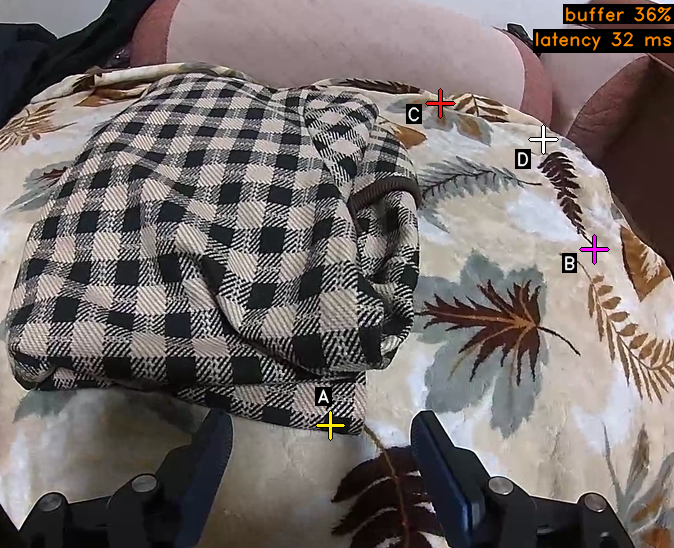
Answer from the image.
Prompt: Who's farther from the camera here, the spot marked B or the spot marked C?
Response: spot marked C

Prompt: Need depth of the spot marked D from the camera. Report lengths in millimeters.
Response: 486

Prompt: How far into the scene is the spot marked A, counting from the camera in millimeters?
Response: 142

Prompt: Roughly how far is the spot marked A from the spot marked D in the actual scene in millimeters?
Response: 581

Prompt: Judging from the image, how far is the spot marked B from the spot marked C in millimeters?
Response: 330

